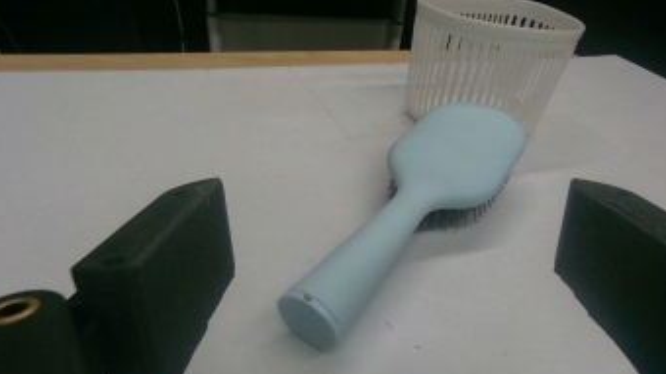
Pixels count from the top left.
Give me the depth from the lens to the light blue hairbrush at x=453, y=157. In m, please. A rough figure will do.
~0.26 metres.

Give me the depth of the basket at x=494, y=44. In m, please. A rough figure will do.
~0.30 metres.

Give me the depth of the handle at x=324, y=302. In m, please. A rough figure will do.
~0.17 metres.

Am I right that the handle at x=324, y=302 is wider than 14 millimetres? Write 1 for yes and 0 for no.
1

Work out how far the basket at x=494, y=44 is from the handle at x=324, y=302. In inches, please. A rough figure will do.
~9 inches.

